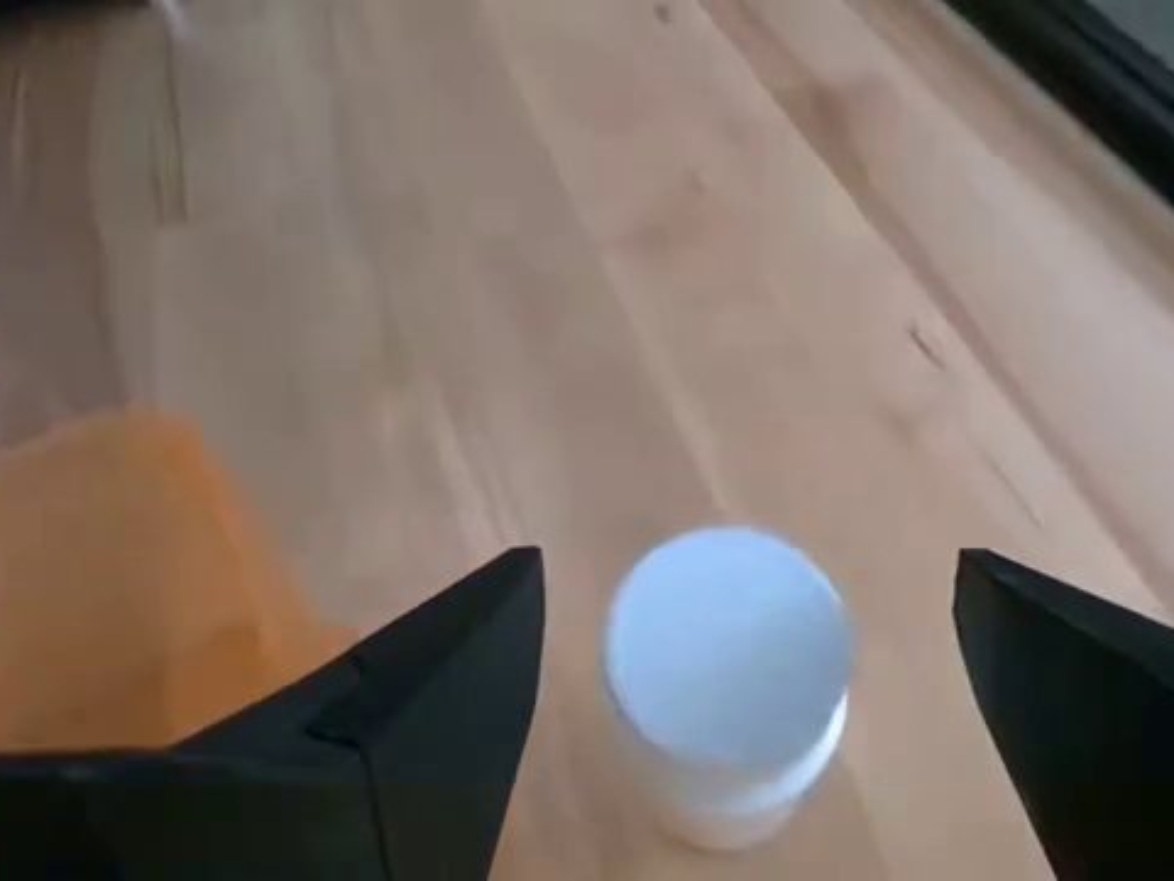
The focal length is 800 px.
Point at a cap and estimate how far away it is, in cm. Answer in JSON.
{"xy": [722, 642], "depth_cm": 11.0}
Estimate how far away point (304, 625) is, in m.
0.186
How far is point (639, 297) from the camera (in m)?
0.243
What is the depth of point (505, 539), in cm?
19.8
